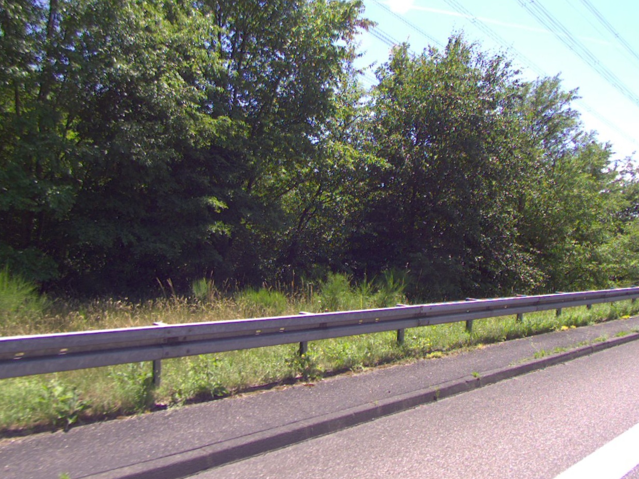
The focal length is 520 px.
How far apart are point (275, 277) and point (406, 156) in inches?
225

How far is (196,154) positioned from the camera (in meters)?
12.1

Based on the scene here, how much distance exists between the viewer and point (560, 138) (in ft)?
79.6

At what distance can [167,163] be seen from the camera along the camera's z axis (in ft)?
37.4

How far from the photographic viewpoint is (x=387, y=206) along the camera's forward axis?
18.3 metres

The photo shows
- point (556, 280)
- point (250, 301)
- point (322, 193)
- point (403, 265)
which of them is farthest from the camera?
point (556, 280)

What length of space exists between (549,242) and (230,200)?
1681 cm

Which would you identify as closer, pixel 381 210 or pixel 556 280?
pixel 381 210

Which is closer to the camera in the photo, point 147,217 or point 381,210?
point 147,217

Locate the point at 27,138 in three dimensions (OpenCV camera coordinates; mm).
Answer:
(-6021, -2009, 10287)

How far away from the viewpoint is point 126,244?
446 inches

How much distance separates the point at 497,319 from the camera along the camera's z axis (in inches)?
405

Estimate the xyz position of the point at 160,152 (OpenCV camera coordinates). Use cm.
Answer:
(-344, -180, 1096)

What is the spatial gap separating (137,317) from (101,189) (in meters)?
4.95

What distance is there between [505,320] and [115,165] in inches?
349

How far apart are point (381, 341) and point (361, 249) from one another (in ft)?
39.2

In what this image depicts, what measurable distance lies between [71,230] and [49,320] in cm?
342

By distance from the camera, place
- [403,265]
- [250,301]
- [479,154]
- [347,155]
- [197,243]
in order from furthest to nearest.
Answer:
1. [403,265]
2. [479,154]
3. [347,155]
4. [197,243]
5. [250,301]

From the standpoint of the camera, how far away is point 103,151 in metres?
10.7

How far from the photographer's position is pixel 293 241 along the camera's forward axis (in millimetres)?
19326

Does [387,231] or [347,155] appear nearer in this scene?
[347,155]

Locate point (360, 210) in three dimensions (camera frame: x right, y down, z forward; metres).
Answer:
(1.37, -0.94, 17.70)

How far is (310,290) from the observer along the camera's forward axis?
14.9 metres
